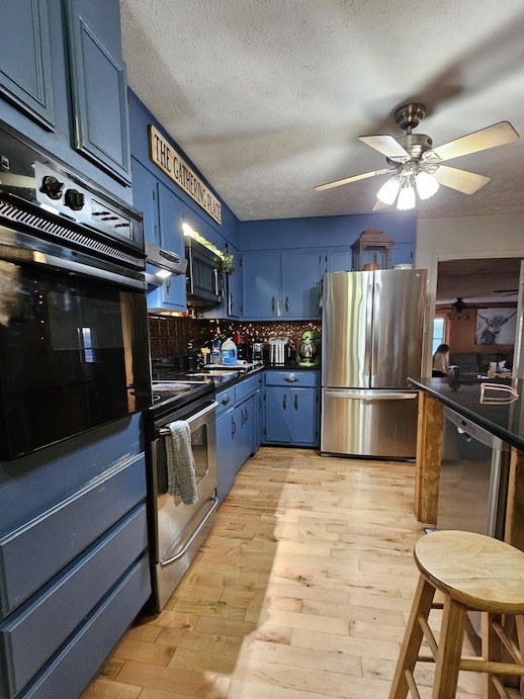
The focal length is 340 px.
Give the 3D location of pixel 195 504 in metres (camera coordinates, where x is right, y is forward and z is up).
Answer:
(-0.35, 1.77, -0.83)

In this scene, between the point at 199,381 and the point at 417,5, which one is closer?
the point at 417,5

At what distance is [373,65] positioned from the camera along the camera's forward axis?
1.69 metres

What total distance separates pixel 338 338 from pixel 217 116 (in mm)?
1968

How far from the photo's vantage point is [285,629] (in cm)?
130

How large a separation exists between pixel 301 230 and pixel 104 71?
2799mm

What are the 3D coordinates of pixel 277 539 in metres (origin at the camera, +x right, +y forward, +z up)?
(0.09, 1.93, -1.13)

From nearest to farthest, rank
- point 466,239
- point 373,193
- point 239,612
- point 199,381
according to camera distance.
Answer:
point 239,612 < point 199,381 < point 373,193 < point 466,239

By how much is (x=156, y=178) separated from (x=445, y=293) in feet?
24.4

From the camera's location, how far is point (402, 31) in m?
1.52

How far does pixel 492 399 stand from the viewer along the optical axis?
141 centimetres

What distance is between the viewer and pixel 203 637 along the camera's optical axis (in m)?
1.26

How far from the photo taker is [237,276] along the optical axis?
12.8 ft

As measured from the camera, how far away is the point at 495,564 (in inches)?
30.9

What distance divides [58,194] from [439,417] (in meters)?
2.11

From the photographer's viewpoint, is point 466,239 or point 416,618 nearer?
point 416,618

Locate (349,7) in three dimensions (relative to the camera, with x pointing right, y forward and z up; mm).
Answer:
(335, 1433, 1282)

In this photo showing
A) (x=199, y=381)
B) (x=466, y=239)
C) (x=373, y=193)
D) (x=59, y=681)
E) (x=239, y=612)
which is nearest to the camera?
(x=59, y=681)

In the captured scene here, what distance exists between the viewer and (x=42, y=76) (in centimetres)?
98

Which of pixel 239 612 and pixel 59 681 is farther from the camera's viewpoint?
pixel 239 612

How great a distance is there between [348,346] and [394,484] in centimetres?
128

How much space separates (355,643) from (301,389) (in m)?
2.43

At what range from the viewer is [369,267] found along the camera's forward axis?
342cm
